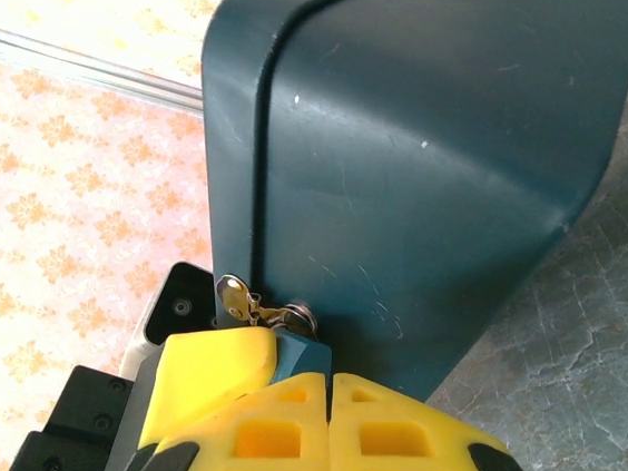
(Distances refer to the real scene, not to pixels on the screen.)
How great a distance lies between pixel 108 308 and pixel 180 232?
16.3 cm

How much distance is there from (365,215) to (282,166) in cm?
1.9

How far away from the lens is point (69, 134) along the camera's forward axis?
28.73 inches

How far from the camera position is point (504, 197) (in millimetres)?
65

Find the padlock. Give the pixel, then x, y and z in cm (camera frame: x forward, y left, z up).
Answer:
(303, 355), at (11.3, 0.3, -3.1)

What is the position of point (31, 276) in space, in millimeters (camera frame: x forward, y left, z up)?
(664, 421, -61)

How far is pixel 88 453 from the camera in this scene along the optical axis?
14.8cm

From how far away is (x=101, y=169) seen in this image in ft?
2.40

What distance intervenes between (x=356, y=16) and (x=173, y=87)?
0.78m

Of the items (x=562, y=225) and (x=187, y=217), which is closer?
(x=562, y=225)

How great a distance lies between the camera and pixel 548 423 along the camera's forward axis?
17.6 cm

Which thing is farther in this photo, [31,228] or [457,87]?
[31,228]

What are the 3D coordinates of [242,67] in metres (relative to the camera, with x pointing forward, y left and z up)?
(0.073, 0.012, 0.028)

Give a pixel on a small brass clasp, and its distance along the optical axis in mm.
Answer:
[235, 296], 134 mm

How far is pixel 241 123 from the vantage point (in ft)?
0.26

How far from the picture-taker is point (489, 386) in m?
0.21

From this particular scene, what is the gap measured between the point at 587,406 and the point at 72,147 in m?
0.78

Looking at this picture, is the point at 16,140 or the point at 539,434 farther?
the point at 16,140

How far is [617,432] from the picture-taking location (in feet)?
0.49
